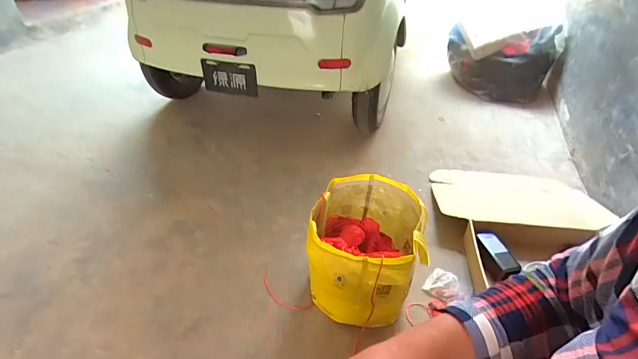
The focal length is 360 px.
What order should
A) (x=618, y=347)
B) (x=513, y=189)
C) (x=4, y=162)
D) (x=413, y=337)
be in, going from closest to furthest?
1. (x=618, y=347)
2. (x=413, y=337)
3. (x=513, y=189)
4. (x=4, y=162)

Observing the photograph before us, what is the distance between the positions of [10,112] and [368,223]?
5.570 ft

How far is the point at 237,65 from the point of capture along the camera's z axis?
3.908 feet

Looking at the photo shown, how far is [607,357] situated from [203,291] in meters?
0.805

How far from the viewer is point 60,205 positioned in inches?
43.34

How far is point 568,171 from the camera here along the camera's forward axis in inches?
47.66

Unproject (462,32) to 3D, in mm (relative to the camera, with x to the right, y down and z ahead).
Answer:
(605, -622, 1514)

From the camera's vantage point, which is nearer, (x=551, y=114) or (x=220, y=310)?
(x=220, y=310)

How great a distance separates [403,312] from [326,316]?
0.180 metres

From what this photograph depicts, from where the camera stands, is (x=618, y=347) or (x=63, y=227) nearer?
(x=618, y=347)

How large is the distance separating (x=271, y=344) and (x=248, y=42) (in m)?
0.911

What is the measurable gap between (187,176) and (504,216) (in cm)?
102.6

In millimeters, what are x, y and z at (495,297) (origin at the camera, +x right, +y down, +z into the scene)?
(177, 119, 361)

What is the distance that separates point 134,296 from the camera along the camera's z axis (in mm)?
858

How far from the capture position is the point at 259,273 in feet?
2.968

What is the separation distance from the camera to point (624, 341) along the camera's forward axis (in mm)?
232

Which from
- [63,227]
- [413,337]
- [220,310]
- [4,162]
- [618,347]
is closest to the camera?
[618,347]

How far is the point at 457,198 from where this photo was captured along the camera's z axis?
1162 mm

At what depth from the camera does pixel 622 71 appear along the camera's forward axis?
105.8cm

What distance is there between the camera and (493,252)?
35.81 inches

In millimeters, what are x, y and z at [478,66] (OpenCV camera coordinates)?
(698, -497, 1574)

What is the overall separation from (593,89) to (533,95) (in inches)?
14.43

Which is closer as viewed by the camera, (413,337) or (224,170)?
(413,337)
